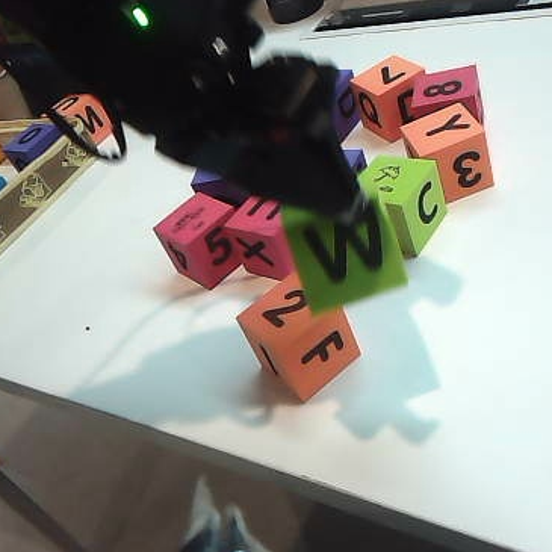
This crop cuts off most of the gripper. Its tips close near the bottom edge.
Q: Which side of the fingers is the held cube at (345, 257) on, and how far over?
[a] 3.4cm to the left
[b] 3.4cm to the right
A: b
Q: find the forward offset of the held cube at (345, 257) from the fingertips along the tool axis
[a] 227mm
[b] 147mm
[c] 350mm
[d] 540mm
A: a
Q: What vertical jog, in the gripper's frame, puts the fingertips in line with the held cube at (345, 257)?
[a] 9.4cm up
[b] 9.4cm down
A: b
